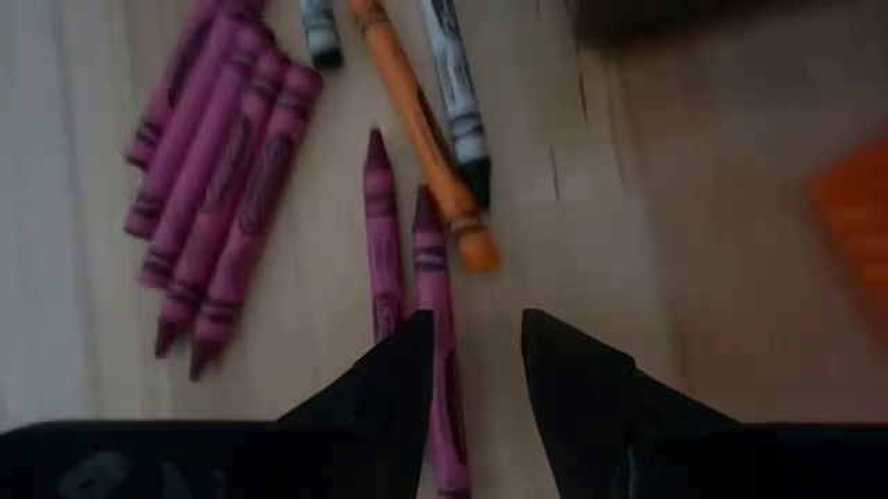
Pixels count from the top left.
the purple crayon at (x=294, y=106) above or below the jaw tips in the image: Above.
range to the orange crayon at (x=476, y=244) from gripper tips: 2.2 centimeters.
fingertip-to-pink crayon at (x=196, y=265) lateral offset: Left by 8.0 centimeters.
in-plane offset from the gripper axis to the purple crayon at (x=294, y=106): Left by 5.1 centimeters and up by 5.2 centimeters.
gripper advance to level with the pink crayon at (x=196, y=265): 1.8 centimeters.
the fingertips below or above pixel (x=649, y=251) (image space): Below.
